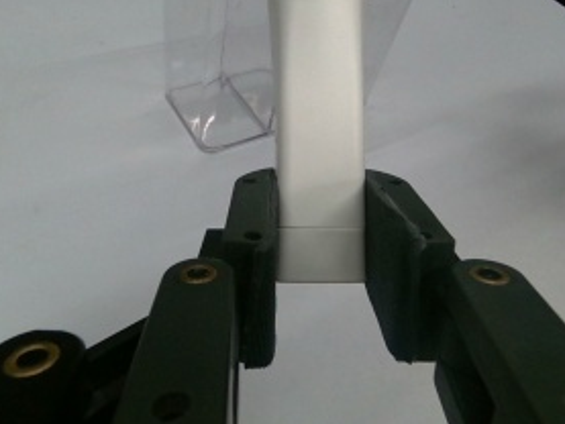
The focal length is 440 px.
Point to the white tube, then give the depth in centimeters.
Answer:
(319, 133), 9.1 centimeters

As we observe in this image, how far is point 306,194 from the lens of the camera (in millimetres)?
93

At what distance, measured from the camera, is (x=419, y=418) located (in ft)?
0.621

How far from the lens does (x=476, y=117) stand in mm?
325

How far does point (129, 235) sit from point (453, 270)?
176 millimetres

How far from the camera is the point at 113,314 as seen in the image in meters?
0.191

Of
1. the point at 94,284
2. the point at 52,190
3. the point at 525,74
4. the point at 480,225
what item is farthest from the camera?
the point at 525,74

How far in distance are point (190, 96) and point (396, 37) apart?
213 millimetres

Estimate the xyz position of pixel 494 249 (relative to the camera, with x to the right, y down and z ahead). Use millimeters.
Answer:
(122, 22, 252)

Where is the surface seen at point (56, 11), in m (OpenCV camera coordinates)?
(-0.157, -0.139, 0.304)

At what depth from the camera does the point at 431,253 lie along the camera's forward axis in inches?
2.90

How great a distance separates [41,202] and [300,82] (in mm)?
176

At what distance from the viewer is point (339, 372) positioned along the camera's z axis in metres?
0.195

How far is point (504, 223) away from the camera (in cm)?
26.6

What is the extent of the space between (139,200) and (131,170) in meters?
0.021

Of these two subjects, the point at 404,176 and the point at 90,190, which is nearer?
the point at 90,190

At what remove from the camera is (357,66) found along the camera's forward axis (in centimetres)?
9.4

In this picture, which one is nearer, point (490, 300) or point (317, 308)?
point (490, 300)
